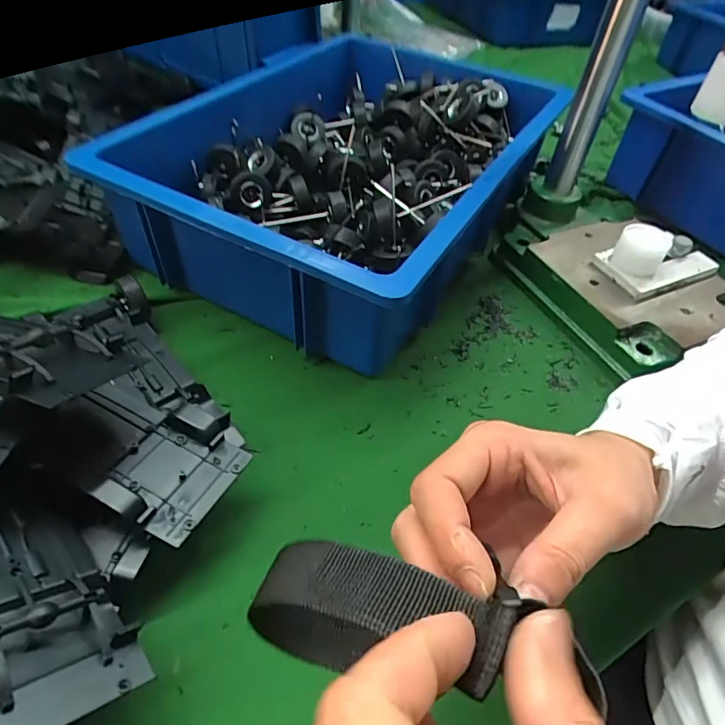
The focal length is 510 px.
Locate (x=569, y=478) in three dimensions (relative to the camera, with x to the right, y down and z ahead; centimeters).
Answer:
(8.7, 4.9, 21.7)

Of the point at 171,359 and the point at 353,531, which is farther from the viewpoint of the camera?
the point at 171,359

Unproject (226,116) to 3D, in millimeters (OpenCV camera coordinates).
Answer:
(-152, -275, 573)

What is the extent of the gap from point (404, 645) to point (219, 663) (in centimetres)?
21.5

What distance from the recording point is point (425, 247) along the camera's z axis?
371 mm

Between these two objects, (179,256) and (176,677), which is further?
(179,256)

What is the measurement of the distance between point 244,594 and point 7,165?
0.600m

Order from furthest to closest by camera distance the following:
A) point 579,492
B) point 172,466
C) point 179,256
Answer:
point 179,256, point 172,466, point 579,492

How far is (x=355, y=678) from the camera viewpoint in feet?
0.355

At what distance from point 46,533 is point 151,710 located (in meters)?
0.112

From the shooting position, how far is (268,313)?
17.36 inches

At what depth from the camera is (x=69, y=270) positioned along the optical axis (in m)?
0.512

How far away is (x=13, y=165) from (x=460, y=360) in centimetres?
57.8

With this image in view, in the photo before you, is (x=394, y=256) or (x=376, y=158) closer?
(x=394, y=256)

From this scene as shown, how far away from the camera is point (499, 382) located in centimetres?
43.7

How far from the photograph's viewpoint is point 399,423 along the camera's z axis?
400mm

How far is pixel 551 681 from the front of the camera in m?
0.125

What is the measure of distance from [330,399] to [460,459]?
210 mm

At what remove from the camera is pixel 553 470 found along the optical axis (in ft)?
0.723

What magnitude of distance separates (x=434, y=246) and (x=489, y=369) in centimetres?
13.0

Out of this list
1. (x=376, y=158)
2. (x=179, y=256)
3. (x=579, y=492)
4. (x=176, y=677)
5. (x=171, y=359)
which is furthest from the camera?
(x=376, y=158)

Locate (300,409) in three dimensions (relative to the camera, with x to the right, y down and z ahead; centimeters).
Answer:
(-4.8, 3.7, 40.1)

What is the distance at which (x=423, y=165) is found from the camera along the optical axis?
55.8 cm
